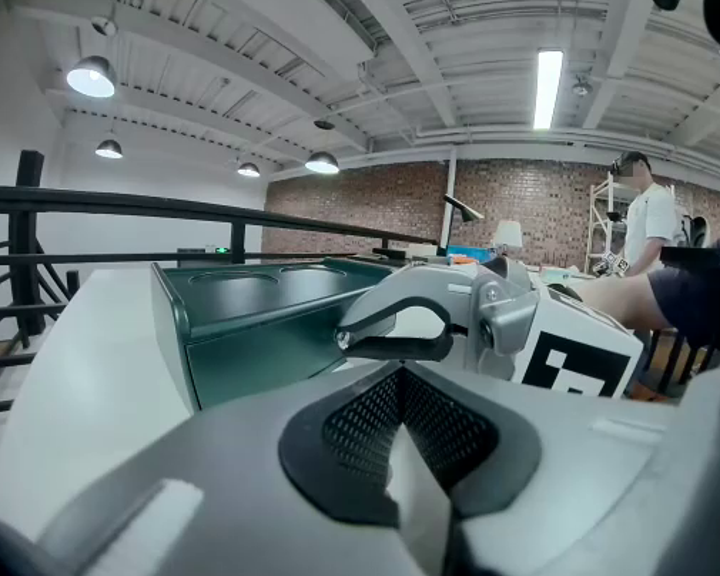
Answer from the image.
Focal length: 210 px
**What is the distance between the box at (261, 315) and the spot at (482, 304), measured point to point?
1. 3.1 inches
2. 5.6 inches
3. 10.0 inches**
2.

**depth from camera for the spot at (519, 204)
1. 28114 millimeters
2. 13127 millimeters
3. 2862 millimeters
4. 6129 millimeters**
3.

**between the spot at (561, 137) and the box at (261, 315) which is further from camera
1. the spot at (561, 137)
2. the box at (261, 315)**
1.

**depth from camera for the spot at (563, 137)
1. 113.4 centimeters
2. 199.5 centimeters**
2.

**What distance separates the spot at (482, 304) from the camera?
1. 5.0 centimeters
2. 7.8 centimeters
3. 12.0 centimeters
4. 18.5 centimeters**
3.

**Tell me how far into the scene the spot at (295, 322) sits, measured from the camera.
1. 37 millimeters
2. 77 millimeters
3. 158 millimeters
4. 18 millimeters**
3.

